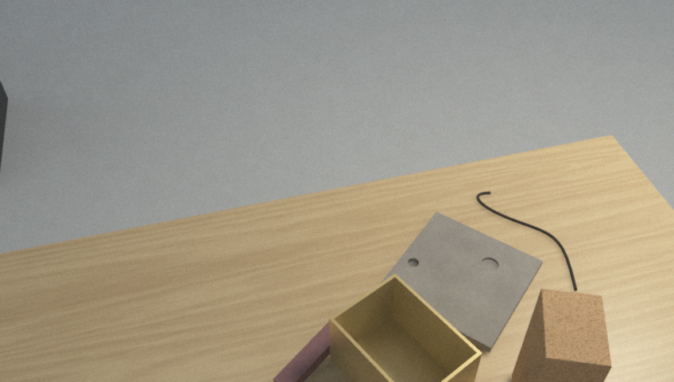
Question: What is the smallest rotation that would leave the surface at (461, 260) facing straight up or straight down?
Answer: Approximately 0 deg.

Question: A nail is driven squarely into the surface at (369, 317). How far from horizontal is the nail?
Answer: Approximately 0 deg.

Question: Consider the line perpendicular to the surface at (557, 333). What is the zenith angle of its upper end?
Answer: Approximately 0 deg.

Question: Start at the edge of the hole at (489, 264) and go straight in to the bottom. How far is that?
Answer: Approximately 0.4 cm.

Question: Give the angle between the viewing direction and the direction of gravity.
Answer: Approximately 44 deg.

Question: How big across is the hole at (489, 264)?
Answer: Approximately 2.5 cm.

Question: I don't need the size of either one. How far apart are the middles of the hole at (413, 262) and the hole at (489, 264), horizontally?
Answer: Approximately 10.8 cm.

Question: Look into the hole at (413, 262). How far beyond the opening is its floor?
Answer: Approximately 0.7 cm.

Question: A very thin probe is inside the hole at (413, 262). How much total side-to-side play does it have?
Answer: Approximately 1.6 cm.

